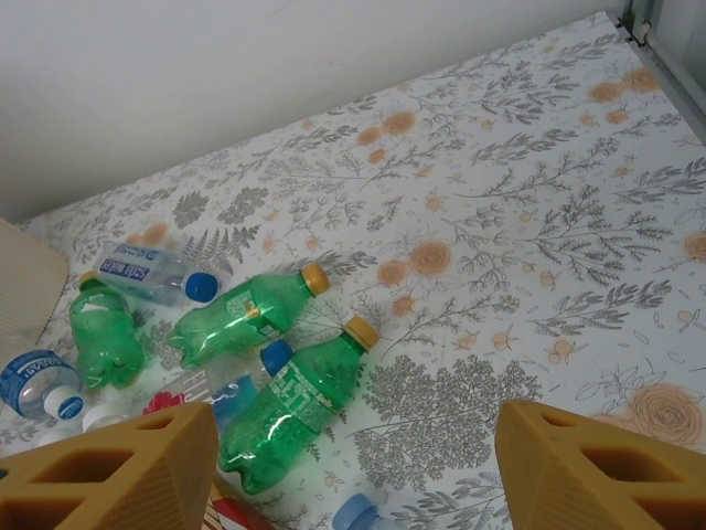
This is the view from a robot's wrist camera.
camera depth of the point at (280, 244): 50.3 cm.
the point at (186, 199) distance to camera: 60.8 cm.
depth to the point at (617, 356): 32.6 cm.
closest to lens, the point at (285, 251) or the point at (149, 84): The point at (285, 251).
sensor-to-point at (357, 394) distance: 38.1 cm.
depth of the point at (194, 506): 8.3 cm.
